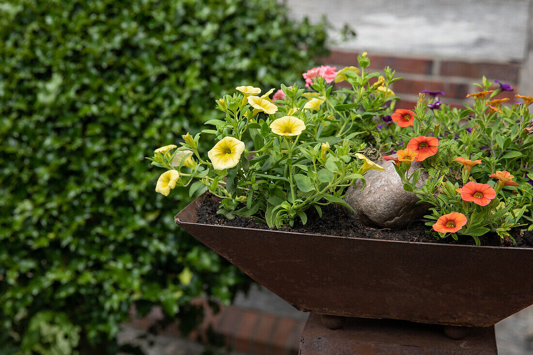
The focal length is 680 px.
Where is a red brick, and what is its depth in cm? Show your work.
Pixel: (383, 62)
Endpoints: (324, 58), (431, 67)
Size in pixels = √((431 - 324)² + (67 - 58)²) = 107 px
Actual size ≈ 20.1 cm
Distance = focal length × actual size / size in pixels = 680 × 20.1 / 107 = 127.7 cm
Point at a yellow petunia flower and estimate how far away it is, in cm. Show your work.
Pixel: (288, 126)
Endpoints: (270, 126), (305, 126)
Size in pixels = 305 - 270 = 35 px
Actual size ≈ 3.1 cm
Distance = focal length × actual size / size in pixels = 680 × 3.1 / 35 = 60.2 cm
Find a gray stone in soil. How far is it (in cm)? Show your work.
Pixel: (387, 197)
Endpoints: (345, 196), (428, 205)
Size in pixels = √((428 - 345)² + (205 - 196)²) = 83 px
Actual size ≈ 8.0 cm
Distance = focal length × actual size / size in pixels = 680 × 8.0 / 83 = 65.5 cm
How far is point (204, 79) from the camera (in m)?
1.105
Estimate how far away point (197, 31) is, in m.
1.094
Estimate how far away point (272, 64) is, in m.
1.140
